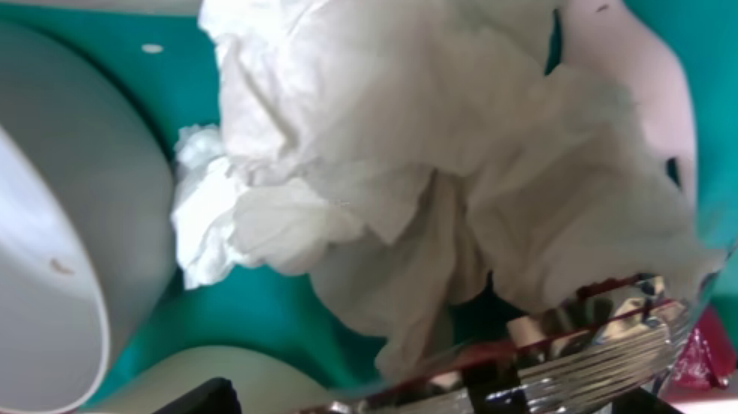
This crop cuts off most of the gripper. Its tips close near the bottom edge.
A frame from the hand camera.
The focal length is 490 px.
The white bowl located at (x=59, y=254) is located 16cm from the end effector's fingertips.
